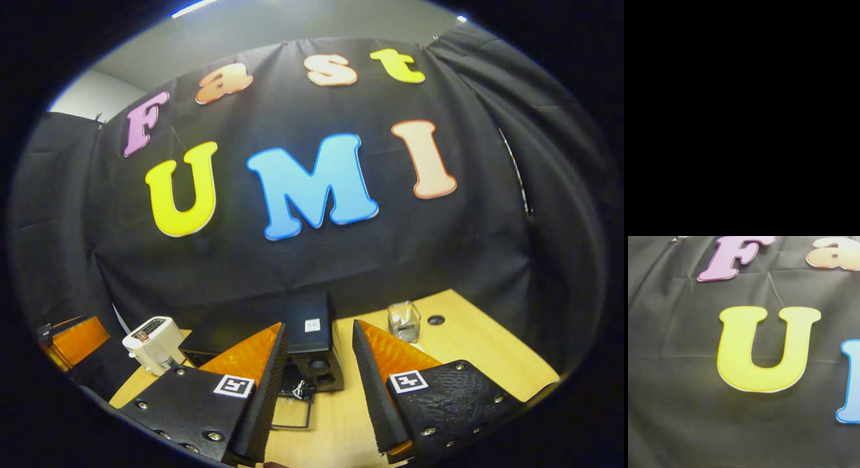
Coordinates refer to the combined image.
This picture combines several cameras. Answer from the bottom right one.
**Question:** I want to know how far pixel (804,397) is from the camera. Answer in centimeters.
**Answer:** around 64cm

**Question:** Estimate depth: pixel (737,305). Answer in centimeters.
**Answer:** around 80cm

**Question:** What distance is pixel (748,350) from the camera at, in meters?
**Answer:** around 0.73m

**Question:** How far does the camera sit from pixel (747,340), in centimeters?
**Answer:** around 74cm

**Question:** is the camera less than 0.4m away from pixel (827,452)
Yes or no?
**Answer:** no

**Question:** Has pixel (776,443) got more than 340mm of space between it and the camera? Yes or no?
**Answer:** yes

